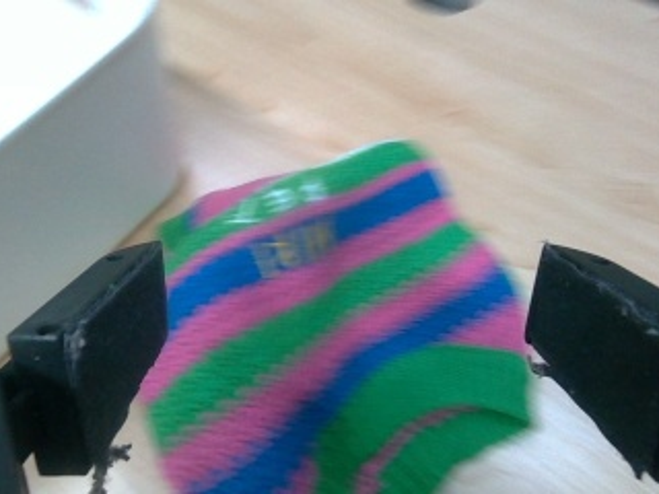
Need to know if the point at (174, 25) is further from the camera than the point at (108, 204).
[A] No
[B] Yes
[B]

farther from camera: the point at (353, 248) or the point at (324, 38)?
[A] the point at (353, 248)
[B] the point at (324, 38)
[B]

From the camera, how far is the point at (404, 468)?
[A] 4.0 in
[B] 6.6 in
[B]

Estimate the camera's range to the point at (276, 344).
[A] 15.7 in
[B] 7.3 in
[B]

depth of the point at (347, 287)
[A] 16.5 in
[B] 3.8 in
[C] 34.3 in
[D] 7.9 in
[D]

